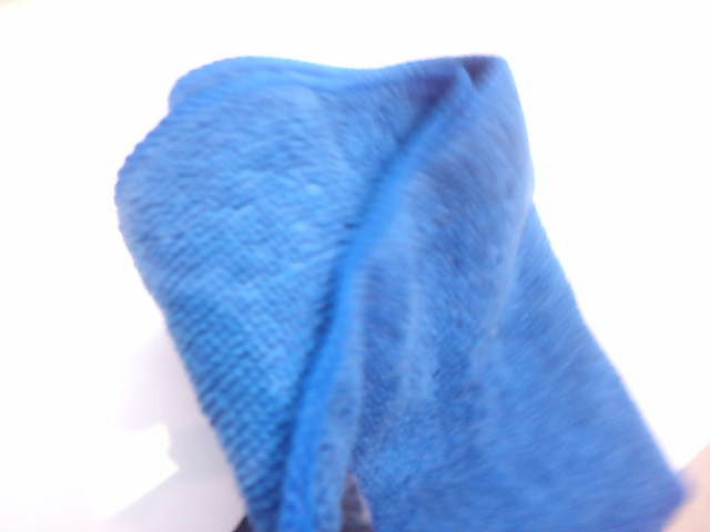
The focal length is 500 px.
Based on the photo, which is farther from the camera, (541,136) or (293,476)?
(541,136)

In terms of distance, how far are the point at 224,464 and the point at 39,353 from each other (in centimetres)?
5.9

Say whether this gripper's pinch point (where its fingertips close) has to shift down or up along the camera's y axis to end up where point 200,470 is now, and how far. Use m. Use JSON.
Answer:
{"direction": "down", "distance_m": 0.019}

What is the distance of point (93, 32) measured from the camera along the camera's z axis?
0.16 meters

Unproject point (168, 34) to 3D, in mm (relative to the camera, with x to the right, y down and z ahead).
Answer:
(-63, -75, 164)

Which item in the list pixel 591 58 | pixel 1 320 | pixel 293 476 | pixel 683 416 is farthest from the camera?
pixel 591 58

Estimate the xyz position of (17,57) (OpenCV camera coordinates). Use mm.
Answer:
(-102, -62, 148)

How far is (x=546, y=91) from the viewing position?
0.684 ft

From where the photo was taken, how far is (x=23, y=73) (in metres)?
0.15

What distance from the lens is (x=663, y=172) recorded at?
220 millimetres

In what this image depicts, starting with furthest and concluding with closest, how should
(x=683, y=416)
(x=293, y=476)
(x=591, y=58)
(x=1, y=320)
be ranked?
(x=591, y=58)
(x=683, y=416)
(x=1, y=320)
(x=293, y=476)

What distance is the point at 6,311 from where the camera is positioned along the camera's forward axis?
0.444ft

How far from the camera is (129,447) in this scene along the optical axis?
0.14 m

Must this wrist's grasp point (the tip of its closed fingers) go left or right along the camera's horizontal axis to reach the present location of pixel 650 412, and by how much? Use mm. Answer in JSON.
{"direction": "right", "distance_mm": 117}

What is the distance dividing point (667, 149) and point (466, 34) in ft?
0.34

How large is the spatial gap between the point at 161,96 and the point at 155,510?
12.2 cm

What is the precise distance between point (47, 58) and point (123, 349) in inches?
3.56

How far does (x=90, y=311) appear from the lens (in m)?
0.14

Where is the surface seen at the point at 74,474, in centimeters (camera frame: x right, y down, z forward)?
(-7.6, 5.5, 13.3)

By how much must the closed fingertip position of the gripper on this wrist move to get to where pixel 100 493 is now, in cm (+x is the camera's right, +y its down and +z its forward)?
(-6.1, 2.2, 3.9)

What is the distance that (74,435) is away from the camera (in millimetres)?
135

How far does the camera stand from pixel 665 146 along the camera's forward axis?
0.22 metres

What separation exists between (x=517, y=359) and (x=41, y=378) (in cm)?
13.7

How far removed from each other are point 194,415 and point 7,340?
0.05 m

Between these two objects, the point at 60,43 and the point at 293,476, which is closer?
the point at 293,476

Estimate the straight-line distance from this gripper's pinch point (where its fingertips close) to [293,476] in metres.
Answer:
0.01

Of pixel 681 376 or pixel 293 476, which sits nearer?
pixel 293 476
